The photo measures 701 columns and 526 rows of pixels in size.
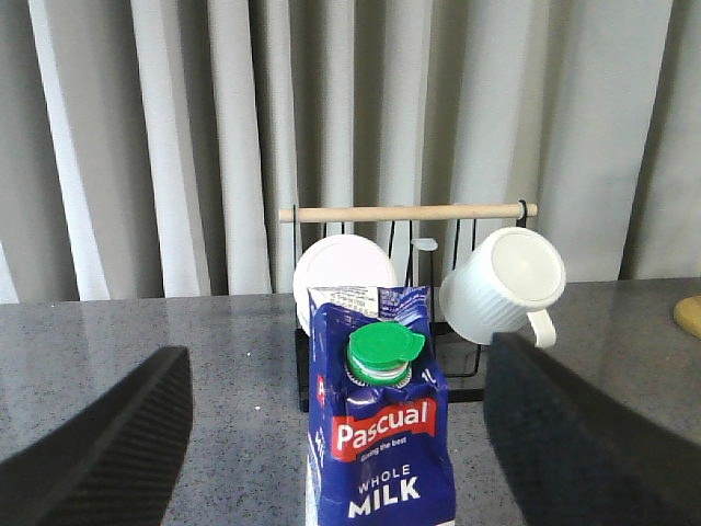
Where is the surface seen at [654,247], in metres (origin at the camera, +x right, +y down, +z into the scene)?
(0.424, 0.012, 0.757)

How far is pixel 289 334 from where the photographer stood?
61.9 cm

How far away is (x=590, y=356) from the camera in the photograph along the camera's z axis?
590mm

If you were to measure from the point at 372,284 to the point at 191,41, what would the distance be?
371 mm

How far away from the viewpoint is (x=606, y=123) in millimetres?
687

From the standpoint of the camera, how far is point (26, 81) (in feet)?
2.067

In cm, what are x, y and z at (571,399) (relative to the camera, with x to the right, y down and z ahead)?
(3.4, 2.5, 8.3)

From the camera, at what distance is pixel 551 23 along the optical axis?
2.152ft

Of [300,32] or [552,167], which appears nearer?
[300,32]

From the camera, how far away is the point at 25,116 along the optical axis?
0.640m

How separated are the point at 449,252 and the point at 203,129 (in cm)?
33.1

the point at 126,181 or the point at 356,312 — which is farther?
the point at 126,181

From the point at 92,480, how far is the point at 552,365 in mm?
72

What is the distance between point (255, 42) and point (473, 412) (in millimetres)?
453

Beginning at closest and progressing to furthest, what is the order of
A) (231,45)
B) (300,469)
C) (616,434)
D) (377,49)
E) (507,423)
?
1. (616,434)
2. (507,423)
3. (300,469)
4. (231,45)
5. (377,49)

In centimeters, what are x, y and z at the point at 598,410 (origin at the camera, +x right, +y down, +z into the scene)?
(3.7, 2.5, 8.0)

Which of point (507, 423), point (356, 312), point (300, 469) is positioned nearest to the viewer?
point (507, 423)

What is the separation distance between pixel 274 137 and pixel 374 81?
14.0 centimetres

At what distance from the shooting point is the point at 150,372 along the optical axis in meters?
0.094

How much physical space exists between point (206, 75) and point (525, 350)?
0.611 metres

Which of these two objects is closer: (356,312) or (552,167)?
(356,312)

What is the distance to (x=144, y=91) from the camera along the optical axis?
61.1 centimetres

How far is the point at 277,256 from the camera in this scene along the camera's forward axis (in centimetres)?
70.1
